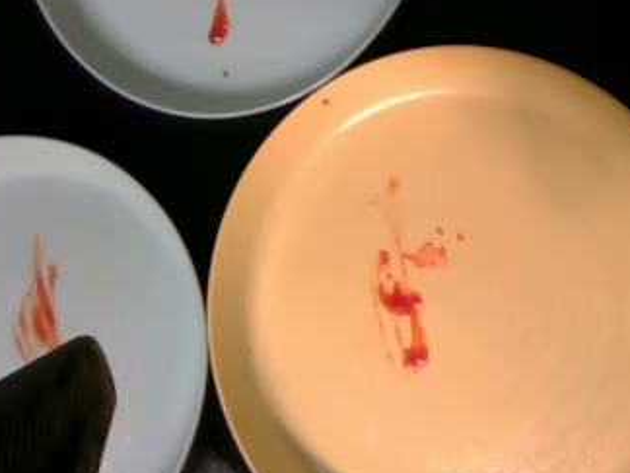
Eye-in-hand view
what's the side-to-side gap from the fingers to the plate at pixel (473, 322)
Reply in plain English. The TCP must translate sideways to align with the plate at pixel (473, 322), by 2.5 cm right.
Robot, how far forward along the gripper's pointing direction is the plate at pixel (473, 322) from your fingertips? Reply in plain English. The approach depth from the fingertips to the plate at pixel (473, 322) is about 11.3 cm.
